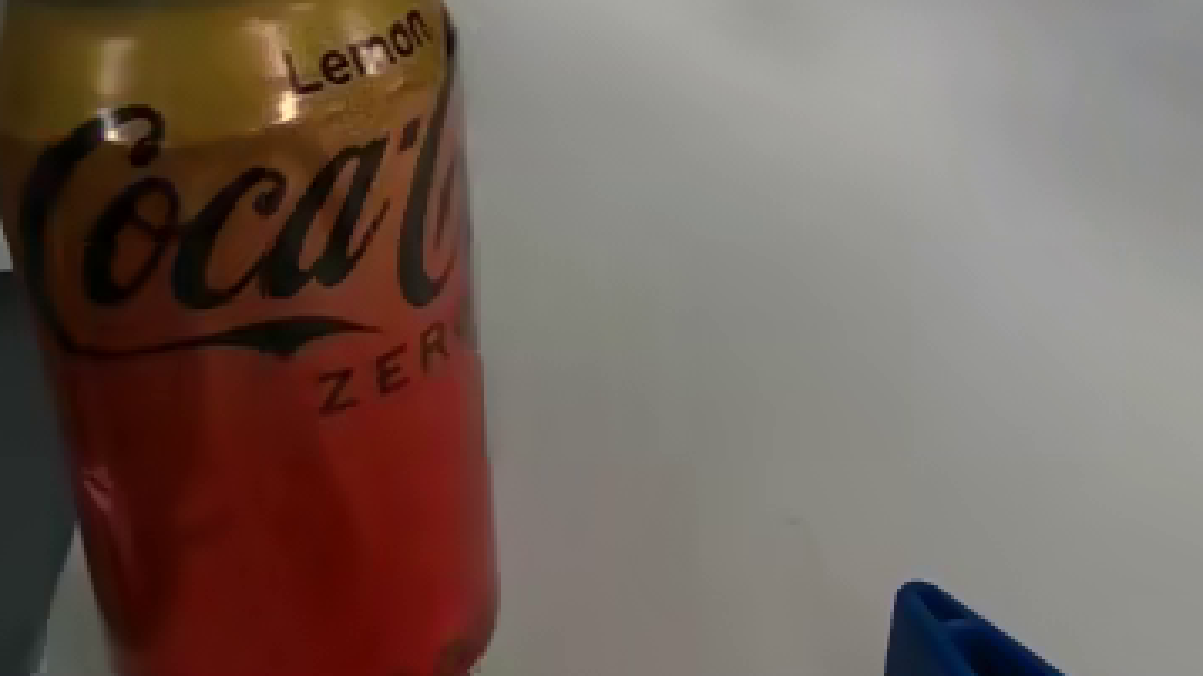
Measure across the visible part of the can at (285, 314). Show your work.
Physical size ≈ 5.8 cm
Edge pixels: (50, 369), (472, 272)
Size in pixels = sqrt((472 - 50)^2 + (369 - 272)^2) = 433 px
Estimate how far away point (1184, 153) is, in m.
0.381
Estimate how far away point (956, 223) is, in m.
0.348
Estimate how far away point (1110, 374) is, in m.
0.282
